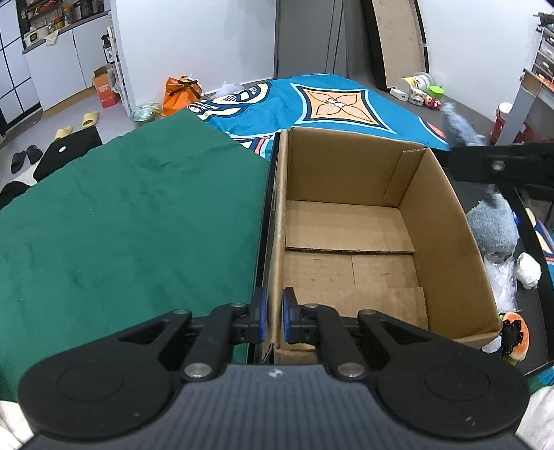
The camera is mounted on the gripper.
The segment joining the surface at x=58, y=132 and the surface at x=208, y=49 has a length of 109.3 centimeters.
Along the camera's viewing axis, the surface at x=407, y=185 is 26.8 centimeters out.
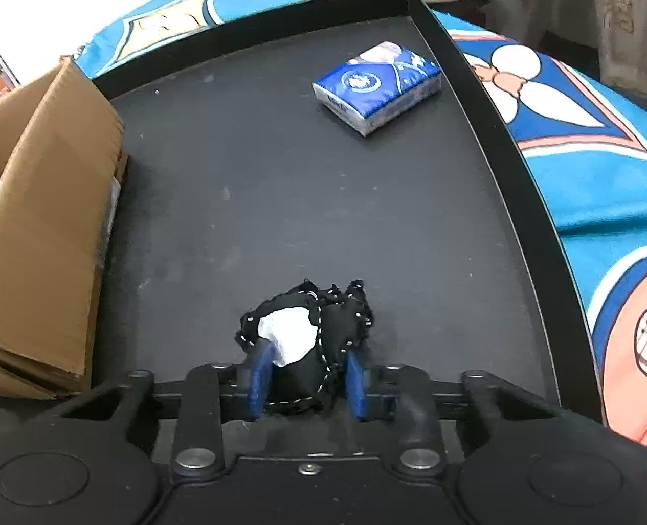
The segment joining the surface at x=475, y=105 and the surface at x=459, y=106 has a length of 2.3 centimeters.
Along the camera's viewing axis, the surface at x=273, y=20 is 27.8 centimeters out.
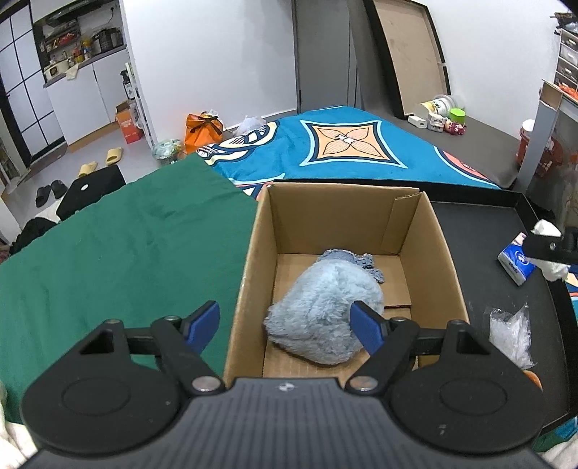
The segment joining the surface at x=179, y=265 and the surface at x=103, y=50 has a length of 259.1 centimeters.
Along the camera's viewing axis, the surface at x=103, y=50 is 152.5 centimeters out.
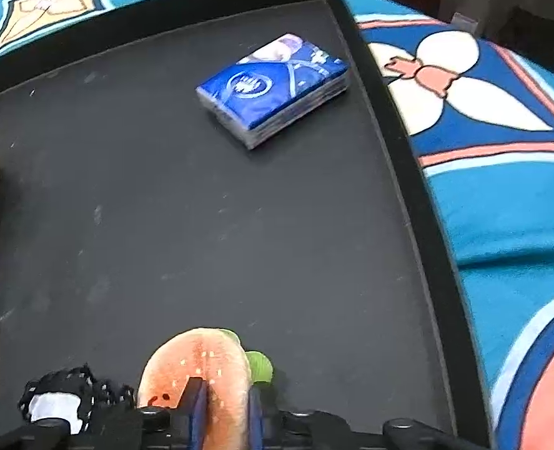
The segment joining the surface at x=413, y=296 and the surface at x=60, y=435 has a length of 15.0 centimeters.
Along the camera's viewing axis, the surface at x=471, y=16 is 56.6 centimeters out.
